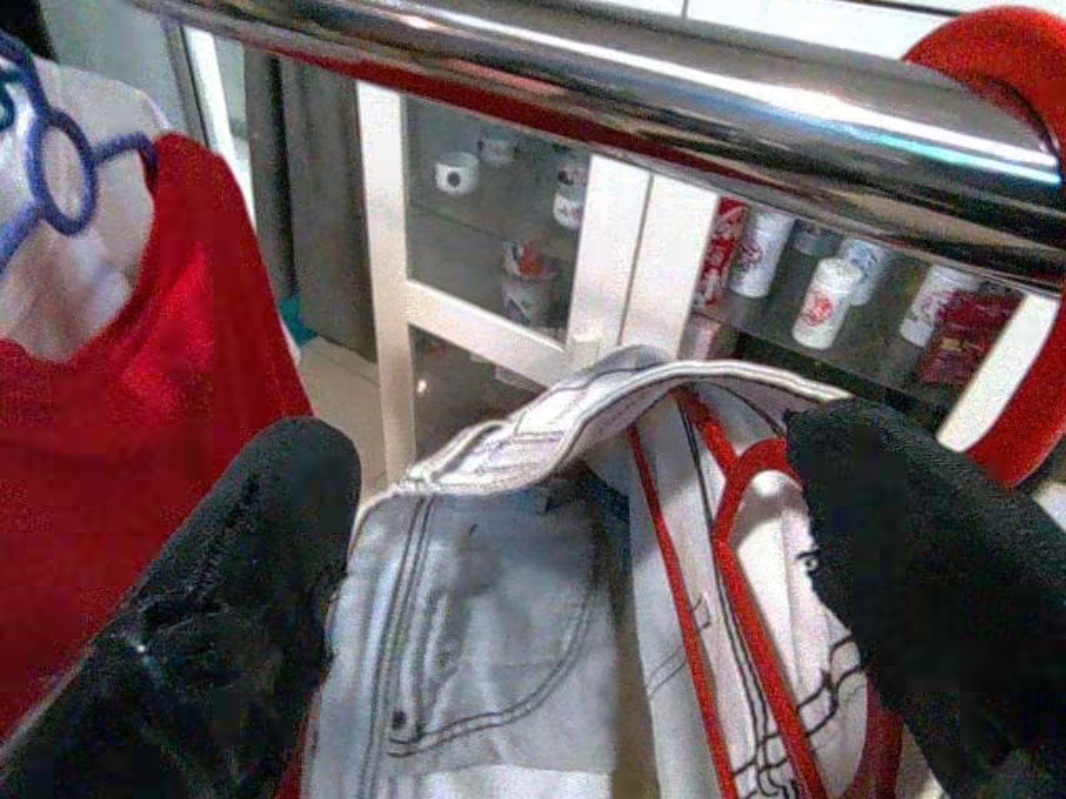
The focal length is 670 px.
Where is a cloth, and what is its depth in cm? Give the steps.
Pixel: (941, 565)
Endpoints: (926, 433), (926, 758)
Size in the image = 758 − 433 = 325 px
Actual size ≈ 3.6 cm
Depth = focal length × actual size / size in the image = 670 × 3.6 / 325 = 7.4 cm
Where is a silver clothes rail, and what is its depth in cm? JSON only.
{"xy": [875, 148], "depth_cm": 8.5}
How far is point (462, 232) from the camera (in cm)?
88.0
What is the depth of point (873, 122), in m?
0.085
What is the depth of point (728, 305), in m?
0.700
